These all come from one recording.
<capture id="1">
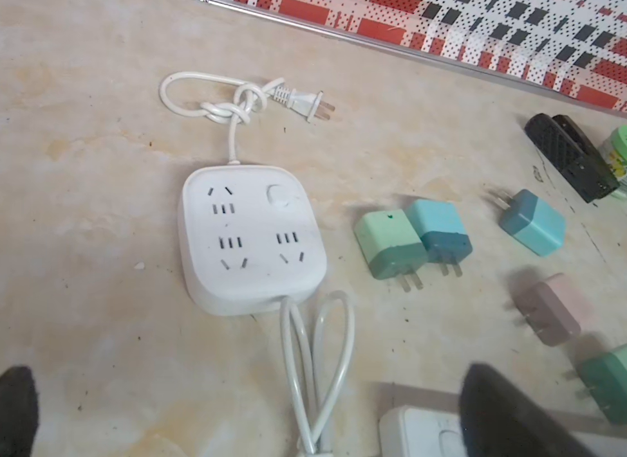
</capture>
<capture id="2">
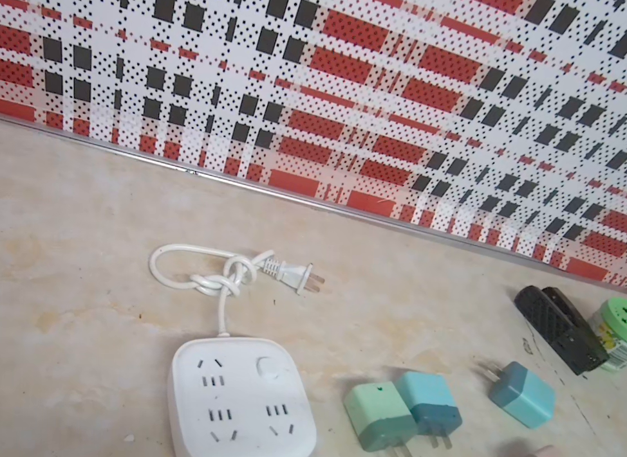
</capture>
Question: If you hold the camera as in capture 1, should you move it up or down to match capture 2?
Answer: up

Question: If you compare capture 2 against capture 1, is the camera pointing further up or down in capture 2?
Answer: up

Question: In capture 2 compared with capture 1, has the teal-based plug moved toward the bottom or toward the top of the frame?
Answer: toward the bottom

